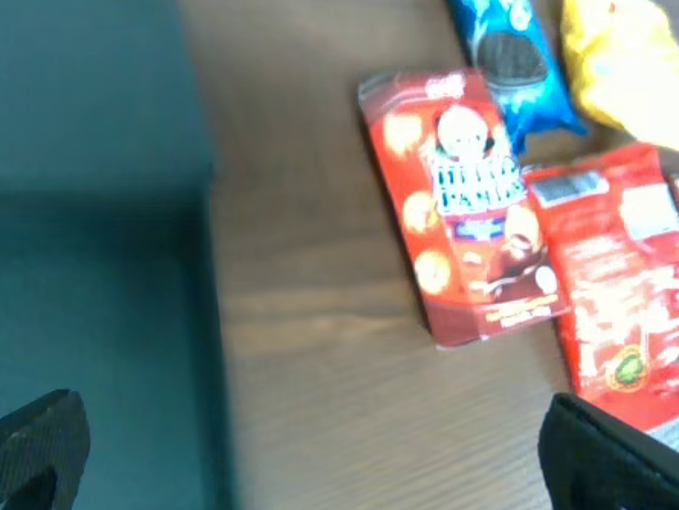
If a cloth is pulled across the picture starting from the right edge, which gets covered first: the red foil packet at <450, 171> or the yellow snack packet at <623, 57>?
the yellow snack packet
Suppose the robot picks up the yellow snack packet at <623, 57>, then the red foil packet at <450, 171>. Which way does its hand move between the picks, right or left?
left
